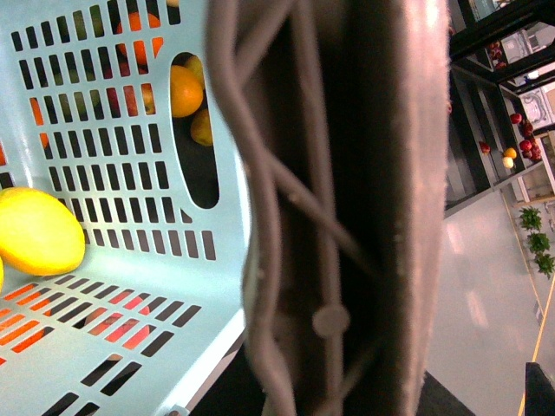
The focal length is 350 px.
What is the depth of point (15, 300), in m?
0.271
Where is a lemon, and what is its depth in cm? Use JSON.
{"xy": [41, 234], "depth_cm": 26.7}
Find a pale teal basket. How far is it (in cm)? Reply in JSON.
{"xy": [160, 249], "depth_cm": 28.2}
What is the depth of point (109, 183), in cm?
27.1
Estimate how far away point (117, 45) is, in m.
0.234
